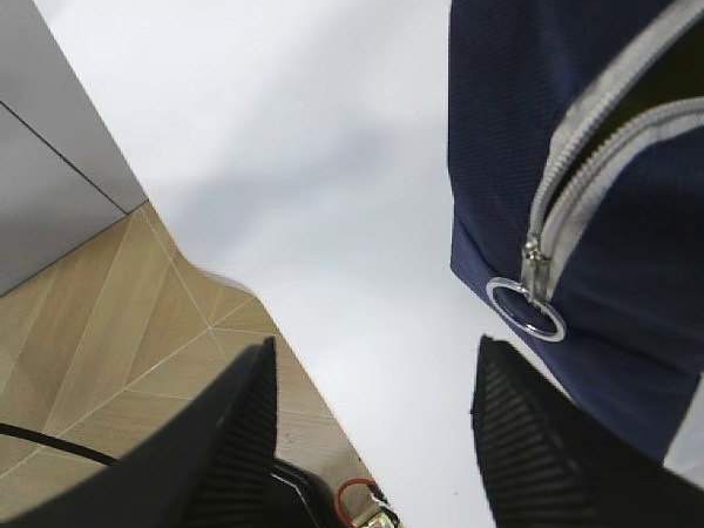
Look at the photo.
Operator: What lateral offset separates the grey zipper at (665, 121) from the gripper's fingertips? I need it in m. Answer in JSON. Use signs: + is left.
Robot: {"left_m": -0.059}
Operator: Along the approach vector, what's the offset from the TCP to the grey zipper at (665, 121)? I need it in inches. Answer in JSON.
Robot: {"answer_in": 0.6}
